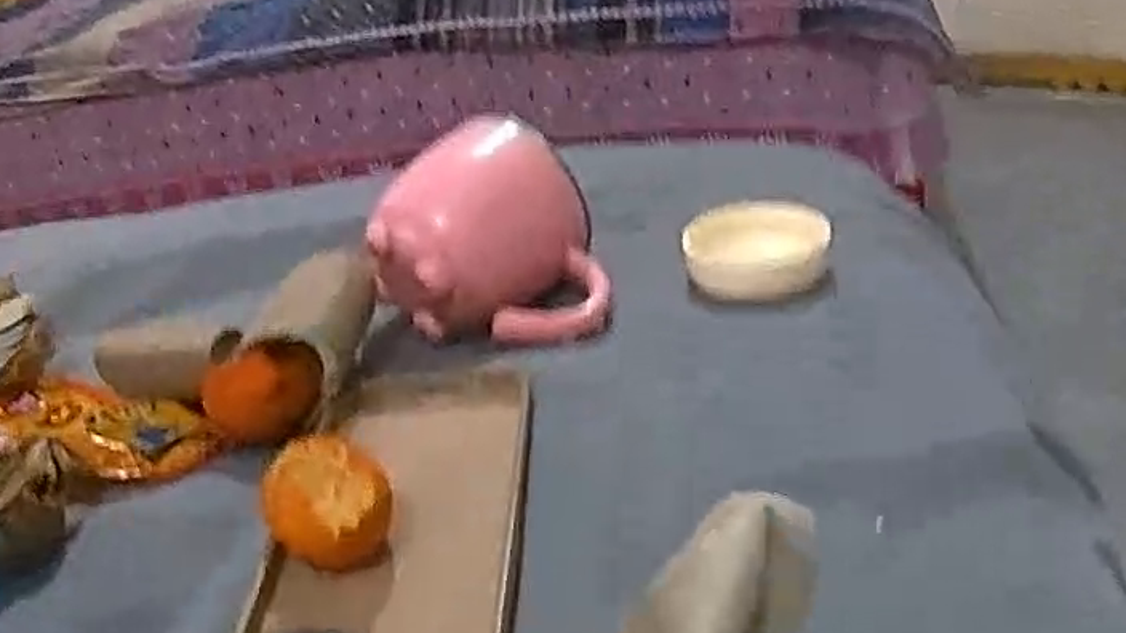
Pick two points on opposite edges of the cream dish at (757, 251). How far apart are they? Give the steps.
Real span ≈ 6.1 cm
Opposite edges: (684, 257), (832, 248)
Span in pixels = √((832 − 684)² + (257 − 248)²) = 148 px
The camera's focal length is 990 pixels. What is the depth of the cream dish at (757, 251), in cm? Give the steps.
Depth = focal length × real span ÷ span in pixels = 990 × 6.1 ÷ 148 = 40.8 cm
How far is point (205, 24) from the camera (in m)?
1.228
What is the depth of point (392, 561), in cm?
27.5
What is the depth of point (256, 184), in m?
1.285
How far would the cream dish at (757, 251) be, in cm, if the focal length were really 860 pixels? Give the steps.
Depth = focal length × real span ÷ span in pixels = 860 × 6.1 ÷ 148 = 35.4 cm
